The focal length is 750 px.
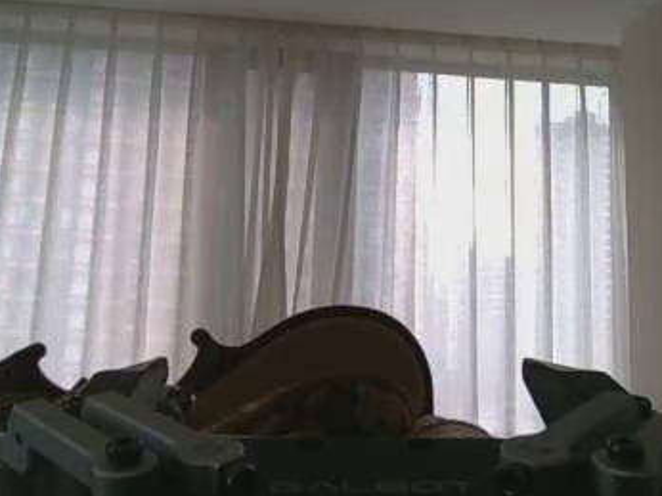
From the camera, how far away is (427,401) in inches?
101.59

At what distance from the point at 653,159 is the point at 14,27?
266.8 cm

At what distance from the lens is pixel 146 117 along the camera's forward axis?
3208 mm

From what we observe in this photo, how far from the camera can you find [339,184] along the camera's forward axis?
10.802ft

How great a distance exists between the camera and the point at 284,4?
2944mm

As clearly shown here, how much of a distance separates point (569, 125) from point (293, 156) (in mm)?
1266

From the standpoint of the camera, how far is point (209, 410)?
2491 millimetres

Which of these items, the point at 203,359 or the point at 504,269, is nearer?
the point at 203,359

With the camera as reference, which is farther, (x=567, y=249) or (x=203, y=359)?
(x=567, y=249)

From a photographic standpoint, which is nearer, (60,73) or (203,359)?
(203,359)

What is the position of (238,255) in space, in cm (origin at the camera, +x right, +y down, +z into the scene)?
(-39.7, 3.0, 320.2)

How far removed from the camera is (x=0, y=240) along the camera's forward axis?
122.16 inches

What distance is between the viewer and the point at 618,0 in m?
2.686

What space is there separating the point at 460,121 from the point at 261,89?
0.906 m

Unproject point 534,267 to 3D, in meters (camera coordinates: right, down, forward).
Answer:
(0.897, 0.081, 3.330)

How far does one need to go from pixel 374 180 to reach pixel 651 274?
1.201 meters

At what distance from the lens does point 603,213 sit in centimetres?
338.4

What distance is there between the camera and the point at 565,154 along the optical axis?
11.126ft

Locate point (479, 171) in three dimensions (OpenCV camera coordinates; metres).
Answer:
(0.663, -0.345, 3.350)

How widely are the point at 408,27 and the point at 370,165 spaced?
0.617m

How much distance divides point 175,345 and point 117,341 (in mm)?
246
